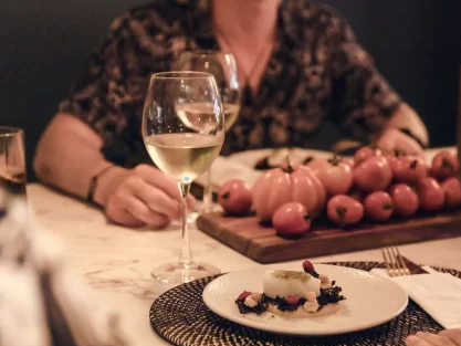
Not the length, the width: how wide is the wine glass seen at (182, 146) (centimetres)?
9cm
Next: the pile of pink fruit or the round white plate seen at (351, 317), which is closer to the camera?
The round white plate
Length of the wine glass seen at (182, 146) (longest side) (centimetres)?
23cm
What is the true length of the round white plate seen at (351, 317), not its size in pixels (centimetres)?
20cm
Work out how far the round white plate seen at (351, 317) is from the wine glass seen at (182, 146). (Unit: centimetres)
30cm
